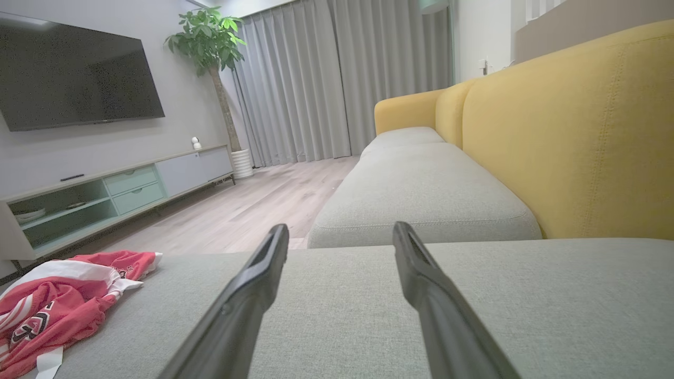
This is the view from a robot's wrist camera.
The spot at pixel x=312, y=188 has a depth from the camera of 2436 millimetres.
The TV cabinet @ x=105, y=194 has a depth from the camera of 1803 millimetres.
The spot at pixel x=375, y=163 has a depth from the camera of 1188 millimetres.
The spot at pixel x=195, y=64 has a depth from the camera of 3099 millimetres.
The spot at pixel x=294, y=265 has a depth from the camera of 439 millimetres.
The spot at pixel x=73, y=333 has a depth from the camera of 328 millimetres.
